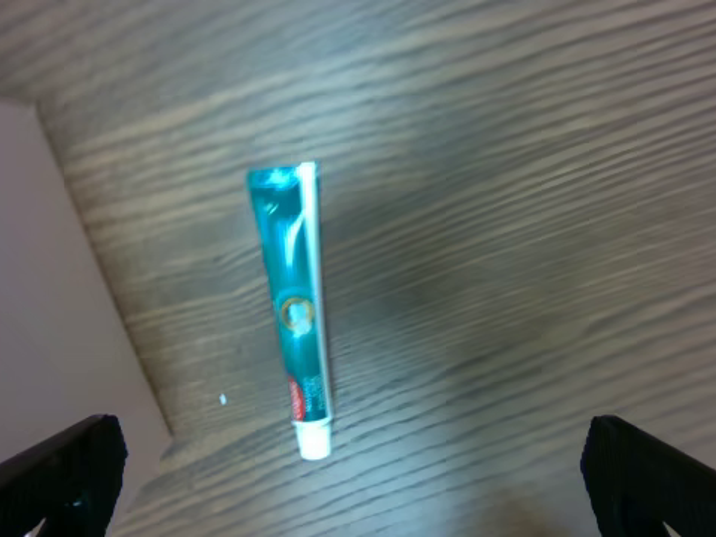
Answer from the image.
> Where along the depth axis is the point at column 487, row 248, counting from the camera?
Approximately 24.3 centimetres.
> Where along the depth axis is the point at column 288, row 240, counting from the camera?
Approximately 23.5 centimetres.
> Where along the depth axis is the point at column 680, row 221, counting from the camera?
Approximately 24.1 centimetres.
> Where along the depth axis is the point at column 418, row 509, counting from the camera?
Approximately 27.3 centimetres.
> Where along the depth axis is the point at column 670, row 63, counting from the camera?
Approximately 22.6 centimetres.
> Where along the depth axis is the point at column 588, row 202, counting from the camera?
Approximately 23.9 centimetres.
